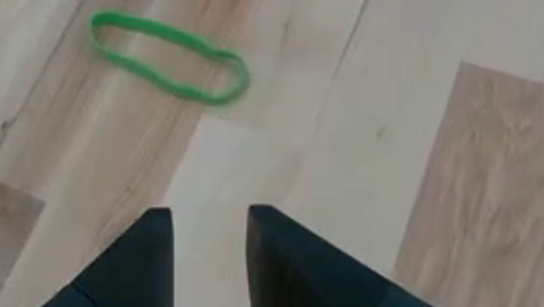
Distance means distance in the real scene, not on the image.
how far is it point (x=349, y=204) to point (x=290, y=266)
approx 0.162 m
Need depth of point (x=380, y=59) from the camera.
The camera is 0.266 m from point (x=380, y=59).
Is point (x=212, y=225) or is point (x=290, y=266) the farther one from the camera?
Looks like point (x=212, y=225).
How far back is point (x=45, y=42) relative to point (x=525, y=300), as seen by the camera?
Something like 0.044 m.
